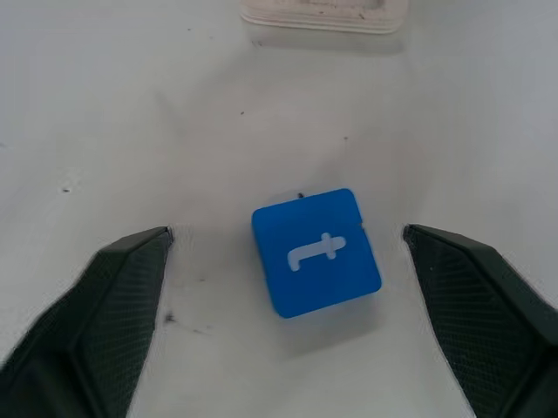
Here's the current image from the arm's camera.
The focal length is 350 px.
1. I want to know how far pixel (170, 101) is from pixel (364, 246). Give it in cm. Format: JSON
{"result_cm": 8.3}
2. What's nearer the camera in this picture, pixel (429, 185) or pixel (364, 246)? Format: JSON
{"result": "pixel (364, 246)"}
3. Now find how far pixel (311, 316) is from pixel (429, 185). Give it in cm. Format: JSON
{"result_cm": 6.1}
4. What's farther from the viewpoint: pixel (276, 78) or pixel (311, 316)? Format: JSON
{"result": "pixel (276, 78)"}
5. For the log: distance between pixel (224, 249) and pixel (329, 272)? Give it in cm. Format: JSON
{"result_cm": 3.4}
